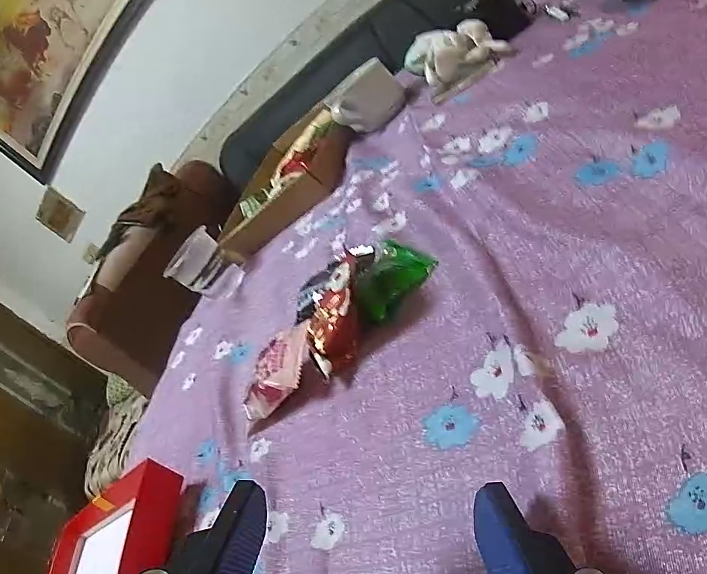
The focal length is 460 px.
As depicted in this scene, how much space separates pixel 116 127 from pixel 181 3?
0.690 m

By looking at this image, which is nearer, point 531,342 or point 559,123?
point 531,342

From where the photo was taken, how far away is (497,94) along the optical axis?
1.134 ft

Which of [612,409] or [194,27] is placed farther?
[194,27]

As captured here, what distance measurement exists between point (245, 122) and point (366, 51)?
1.986ft

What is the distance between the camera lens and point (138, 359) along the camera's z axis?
1336mm

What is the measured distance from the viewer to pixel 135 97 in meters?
1.788

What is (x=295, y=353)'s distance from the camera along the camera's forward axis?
0.254 meters

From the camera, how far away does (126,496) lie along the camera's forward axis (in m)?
0.314

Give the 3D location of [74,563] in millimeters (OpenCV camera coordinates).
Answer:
(-311, 282, 365)

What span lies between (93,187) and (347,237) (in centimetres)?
229.7

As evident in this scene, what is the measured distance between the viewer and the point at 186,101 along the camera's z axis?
1800 mm

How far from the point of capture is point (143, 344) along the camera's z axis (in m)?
1.363

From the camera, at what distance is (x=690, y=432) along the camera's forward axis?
9.8cm

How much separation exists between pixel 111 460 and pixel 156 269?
1.226 meters

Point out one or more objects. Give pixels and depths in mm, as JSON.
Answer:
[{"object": "tray", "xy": [143, 498], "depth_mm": 250}]

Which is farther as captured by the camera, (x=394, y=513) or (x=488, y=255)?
(x=488, y=255)

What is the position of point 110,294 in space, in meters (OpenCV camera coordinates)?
(-0.774, -0.006, 1.332)
